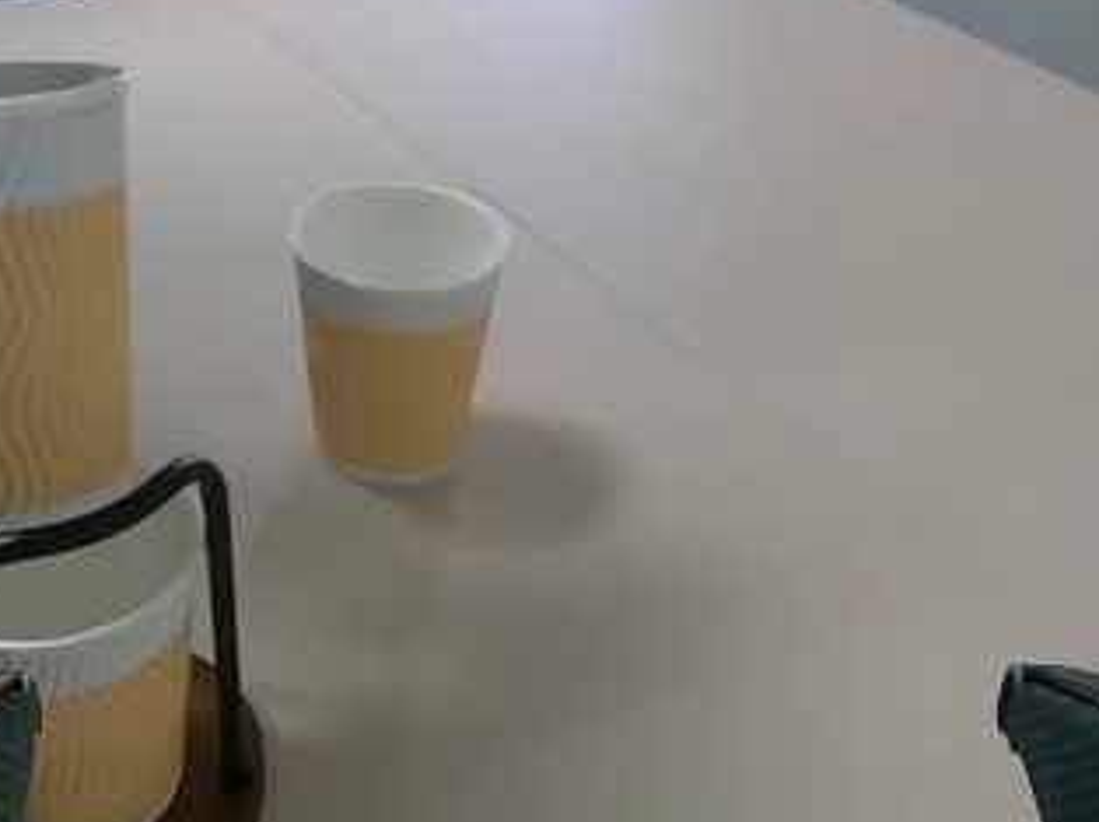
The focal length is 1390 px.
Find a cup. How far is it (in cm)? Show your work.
Location: (397, 257)
Endpoints: (399, 187), (399, 484)
Apparent size = 484 - 187 = 297 px
Real size ≈ 9.9 cm
Distance from the camera = focal length · real size / apparent size = 1390 · 9.9 / 297 = 46.3 cm
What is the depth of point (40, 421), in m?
0.275
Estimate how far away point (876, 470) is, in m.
0.501
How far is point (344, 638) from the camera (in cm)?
42.3
